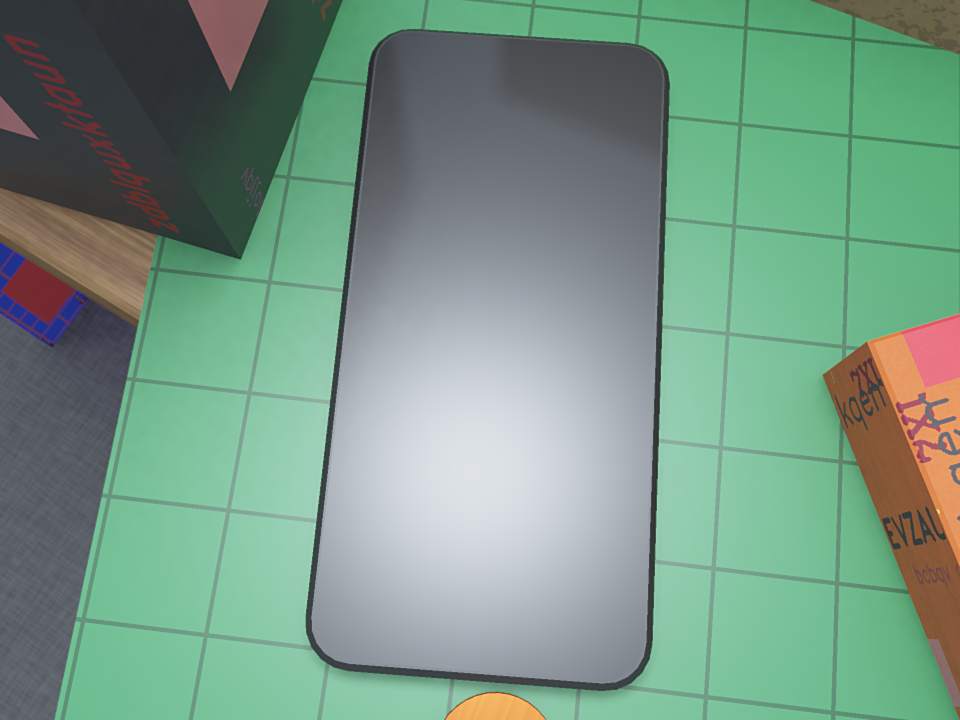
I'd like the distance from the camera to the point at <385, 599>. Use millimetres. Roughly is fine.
206 millimetres

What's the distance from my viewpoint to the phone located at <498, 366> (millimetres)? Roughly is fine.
219 millimetres

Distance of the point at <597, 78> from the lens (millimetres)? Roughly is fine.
236 millimetres

